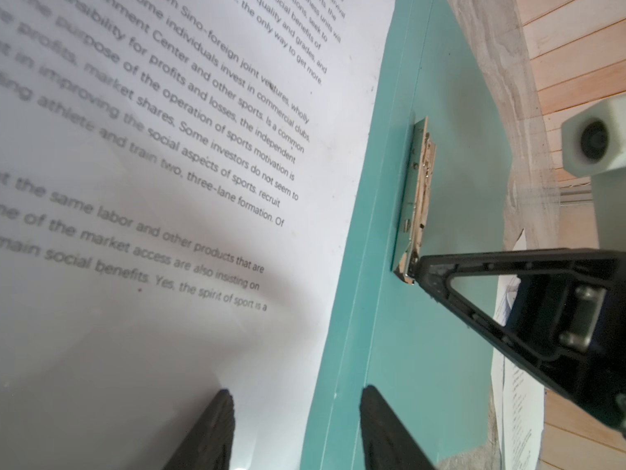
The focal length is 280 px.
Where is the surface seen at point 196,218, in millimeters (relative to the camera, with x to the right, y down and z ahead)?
(-38, -5, 88)

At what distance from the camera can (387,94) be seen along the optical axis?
0.541 ft

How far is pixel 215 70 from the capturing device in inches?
3.66

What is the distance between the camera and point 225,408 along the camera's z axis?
0.268ft

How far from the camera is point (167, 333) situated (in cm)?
8.1

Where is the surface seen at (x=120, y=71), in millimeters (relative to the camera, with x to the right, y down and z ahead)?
(-53, -42, 74)

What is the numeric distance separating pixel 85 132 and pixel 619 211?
231 millimetres

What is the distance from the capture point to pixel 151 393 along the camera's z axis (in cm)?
7.8

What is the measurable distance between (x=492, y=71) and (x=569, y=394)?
1.017 ft

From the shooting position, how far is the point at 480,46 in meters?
0.288

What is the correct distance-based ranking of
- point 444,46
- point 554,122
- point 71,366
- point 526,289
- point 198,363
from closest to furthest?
point 71,366, point 198,363, point 526,289, point 444,46, point 554,122

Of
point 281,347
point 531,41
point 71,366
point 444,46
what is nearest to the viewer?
point 71,366

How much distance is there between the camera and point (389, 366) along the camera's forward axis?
0.164 m

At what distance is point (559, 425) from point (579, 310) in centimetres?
71.9

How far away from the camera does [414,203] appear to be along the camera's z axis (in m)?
0.172

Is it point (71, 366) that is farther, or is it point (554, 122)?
point (554, 122)

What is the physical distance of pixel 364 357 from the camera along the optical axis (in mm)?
148

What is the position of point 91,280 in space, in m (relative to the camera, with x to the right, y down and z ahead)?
(-0.058, 0.011, 0.068)

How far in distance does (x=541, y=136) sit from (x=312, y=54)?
584 mm

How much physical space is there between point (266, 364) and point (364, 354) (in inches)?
2.49

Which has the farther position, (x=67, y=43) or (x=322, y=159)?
(x=322, y=159)

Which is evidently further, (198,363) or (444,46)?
(444,46)
